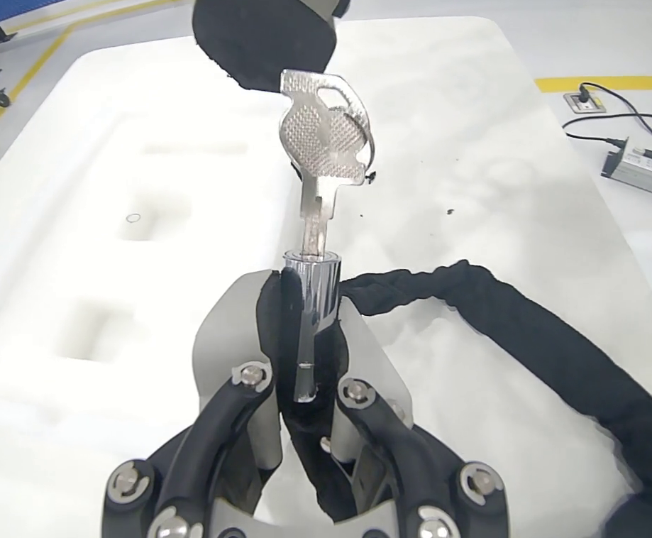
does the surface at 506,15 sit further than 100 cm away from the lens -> Yes.
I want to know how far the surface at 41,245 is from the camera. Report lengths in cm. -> 23.4
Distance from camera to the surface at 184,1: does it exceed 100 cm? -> Yes.
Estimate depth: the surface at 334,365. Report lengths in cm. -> 10.2
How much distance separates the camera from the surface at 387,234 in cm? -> 27.2
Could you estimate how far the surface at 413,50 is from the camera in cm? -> 44.0
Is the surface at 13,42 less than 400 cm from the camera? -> Yes.
